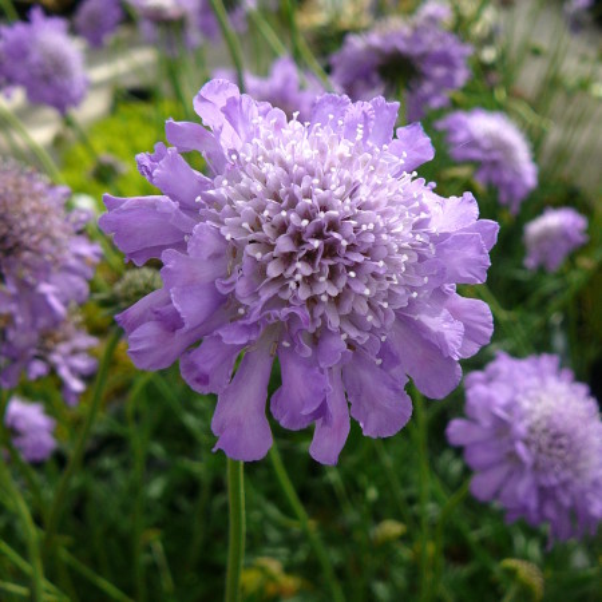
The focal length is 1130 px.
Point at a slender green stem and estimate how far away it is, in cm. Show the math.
Pixel: (79, 443)
Edge pixels: (44, 553), (117, 331)
Size in the image = √((117 − 44)² + (553 − 331)²) = 234 px
Real size ≈ 4.1 cm
Distance from the camera = focal length × real size / size in the image = 1130 × 4.1 / 234 = 19.8 cm
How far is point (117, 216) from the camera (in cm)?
14.2
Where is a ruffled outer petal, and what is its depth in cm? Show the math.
Pixel: (245, 408)
Edge pixels: (236, 459), (265, 337)
Size in the image = √((265 − 236)² + (459 − 337)²) = 125 px
Real size ≈ 1.5 cm
Distance from the camera = focal length × real size / size in the image = 1130 × 1.5 / 125 = 13.6 cm
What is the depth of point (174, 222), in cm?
14.0
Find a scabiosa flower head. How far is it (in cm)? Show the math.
Pixel: (301, 268)
Edge pixels: (138, 158), (459, 372)
Size in the image = √((459 − 138)² + (372 − 158)²) = 386 px
Real size ≈ 4.9 cm
Distance from the camera = focal length × real size / size in the image = 1130 × 4.9 / 386 = 14.3 cm
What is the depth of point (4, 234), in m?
0.197
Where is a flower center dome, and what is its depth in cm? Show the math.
Pixel: (321, 226)
Edge pixels: (230, 157), (418, 293)
Size in the image = √((418 − 230)² + (293 − 157)²) = 232 px
Real size ≈ 3.0 cm
Distance from the camera = focal length × real size / size in the image = 1130 × 3.0 / 232 = 14.6 cm
